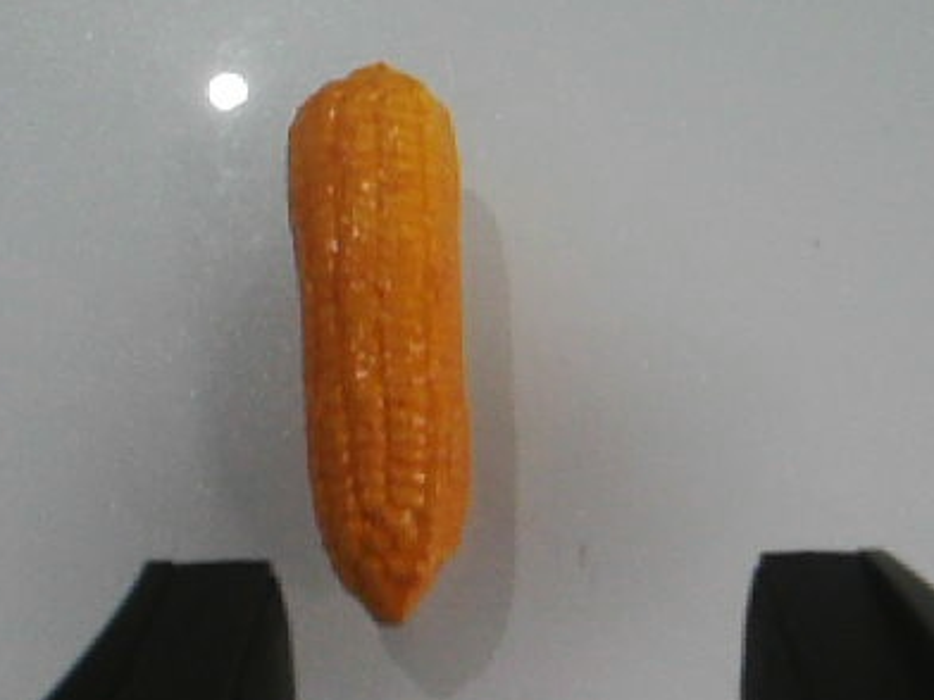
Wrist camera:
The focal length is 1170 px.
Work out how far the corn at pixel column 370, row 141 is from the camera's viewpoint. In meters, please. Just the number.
0.288
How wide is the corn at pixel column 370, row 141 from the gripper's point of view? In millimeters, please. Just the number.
38
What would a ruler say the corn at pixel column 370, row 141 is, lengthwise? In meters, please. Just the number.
0.137
